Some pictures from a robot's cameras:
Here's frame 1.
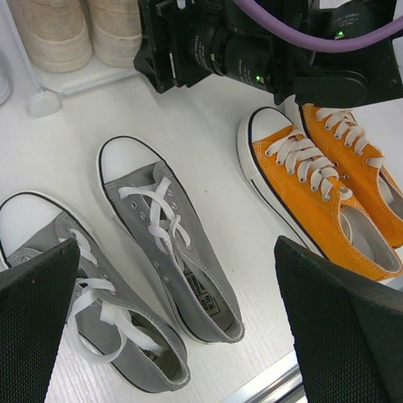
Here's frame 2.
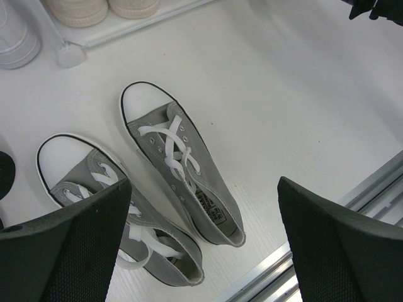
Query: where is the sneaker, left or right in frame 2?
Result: Left
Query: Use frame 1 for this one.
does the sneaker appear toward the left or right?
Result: Left
